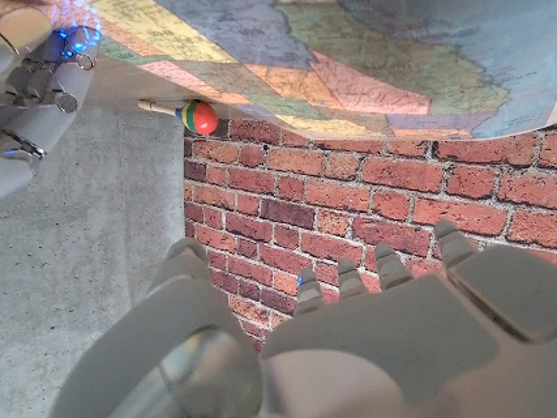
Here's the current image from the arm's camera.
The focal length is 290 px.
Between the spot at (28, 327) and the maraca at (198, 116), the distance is 770 millimetres.
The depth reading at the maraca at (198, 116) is 570 millimetres.
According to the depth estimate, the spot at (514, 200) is 534 millimetres from the camera.
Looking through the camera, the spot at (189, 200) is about 1102 millimetres away.
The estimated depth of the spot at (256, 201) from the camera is 917 millimetres.
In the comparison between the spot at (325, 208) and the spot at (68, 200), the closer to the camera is the spot at (325, 208).
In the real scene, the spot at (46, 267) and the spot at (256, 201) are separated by 608 millimetres, point to point.
